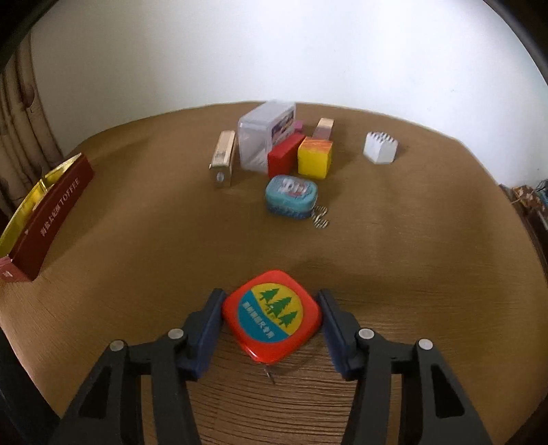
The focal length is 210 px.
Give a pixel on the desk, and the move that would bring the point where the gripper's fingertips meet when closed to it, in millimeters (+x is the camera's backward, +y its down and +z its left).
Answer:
[394, 240], offset (-27, -32, -100)

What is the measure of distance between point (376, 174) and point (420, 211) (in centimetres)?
6.8

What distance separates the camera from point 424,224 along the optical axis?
6.48 inches

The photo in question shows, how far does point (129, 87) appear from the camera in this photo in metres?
0.363

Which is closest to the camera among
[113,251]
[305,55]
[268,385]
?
[268,385]

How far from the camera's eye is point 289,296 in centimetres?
10.4

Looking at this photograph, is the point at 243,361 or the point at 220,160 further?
the point at 220,160

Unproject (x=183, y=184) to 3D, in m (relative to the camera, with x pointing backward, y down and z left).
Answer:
(-0.217, -0.056, 0.101)

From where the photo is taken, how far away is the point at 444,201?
184 millimetres

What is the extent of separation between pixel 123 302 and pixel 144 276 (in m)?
0.029

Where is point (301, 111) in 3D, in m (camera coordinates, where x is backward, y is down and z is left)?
(-0.344, -0.231, -0.052)

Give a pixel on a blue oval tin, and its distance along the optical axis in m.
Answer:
(292, 196), 0.166 m

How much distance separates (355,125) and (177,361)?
37.8 cm

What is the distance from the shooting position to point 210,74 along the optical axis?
0.353 m

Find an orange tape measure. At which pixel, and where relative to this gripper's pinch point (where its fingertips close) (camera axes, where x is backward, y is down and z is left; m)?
(272, 313), offset (0.031, 0.003, 0.002)

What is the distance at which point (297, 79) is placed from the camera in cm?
34.7

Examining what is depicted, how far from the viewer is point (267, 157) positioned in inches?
7.78

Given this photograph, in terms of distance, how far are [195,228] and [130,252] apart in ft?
0.224

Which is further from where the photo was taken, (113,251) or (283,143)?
(283,143)

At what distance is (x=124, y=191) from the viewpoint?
223 millimetres
